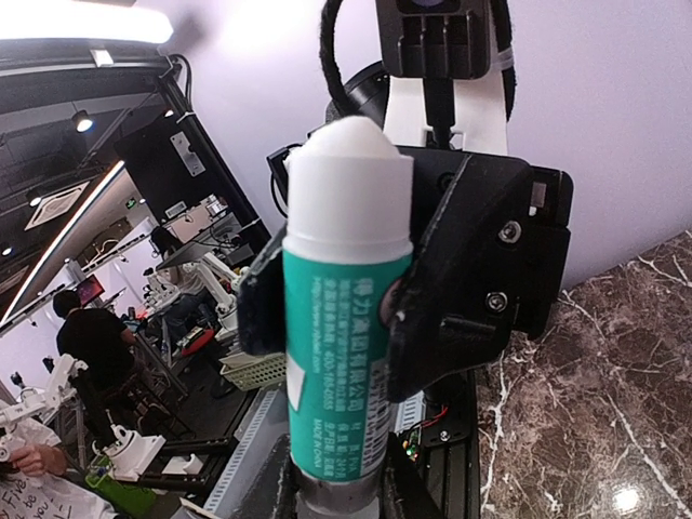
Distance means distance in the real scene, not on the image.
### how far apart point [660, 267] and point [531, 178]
60.4 centimetres

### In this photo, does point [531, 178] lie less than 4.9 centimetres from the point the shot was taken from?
no

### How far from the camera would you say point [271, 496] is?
6.4 centimetres

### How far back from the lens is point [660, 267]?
45.3 centimetres

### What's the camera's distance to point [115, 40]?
42.8 centimetres

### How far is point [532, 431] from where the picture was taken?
38.4 centimetres

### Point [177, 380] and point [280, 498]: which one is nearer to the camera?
point [280, 498]

